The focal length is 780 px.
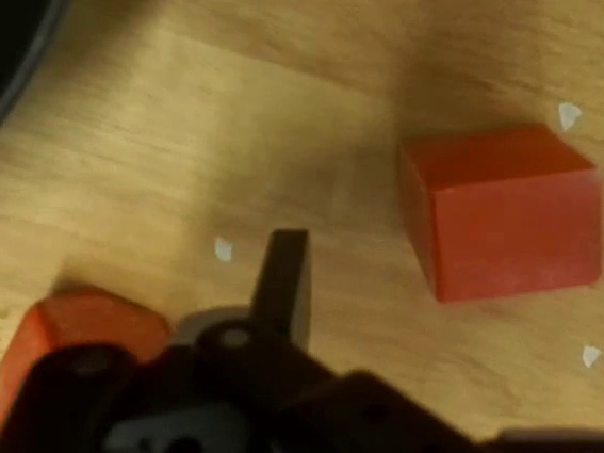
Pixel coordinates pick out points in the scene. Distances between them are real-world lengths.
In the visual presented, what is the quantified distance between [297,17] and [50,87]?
0.058 meters

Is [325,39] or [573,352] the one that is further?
[573,352]

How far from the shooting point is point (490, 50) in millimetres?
182

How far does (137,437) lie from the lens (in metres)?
0.111

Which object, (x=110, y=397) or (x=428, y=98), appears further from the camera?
(x=428, y=98)

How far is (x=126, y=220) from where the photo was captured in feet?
0.643

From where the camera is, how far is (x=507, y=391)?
0.217m

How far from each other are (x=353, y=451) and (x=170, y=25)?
0.122 metres

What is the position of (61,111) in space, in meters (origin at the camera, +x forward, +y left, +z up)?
(0.186, 0.055, 0.027)

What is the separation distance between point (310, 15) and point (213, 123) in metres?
0.034

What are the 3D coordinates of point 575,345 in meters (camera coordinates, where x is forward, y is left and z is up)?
(0.212, -0.076, -0.033)

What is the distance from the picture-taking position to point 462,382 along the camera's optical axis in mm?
215

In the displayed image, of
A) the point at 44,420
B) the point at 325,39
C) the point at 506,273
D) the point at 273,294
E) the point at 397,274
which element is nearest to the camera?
the point at 44,420

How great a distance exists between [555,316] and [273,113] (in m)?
0.094

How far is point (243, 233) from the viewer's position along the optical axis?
0.649 feet

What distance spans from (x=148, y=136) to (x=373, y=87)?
5.4 cm

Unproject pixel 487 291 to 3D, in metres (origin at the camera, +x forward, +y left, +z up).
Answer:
(0.162, -0.039, -0.014)

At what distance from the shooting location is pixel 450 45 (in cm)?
18.1

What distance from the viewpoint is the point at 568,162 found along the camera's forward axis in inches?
6.21

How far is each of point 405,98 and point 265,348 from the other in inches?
3.60

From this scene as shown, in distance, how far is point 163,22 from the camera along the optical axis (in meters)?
0.179

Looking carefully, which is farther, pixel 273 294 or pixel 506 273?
pixel 506 273

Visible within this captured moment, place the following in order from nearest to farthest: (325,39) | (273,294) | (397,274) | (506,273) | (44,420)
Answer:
(44,420)
(273,294)
(506,273)
(325,39)
(397,274)
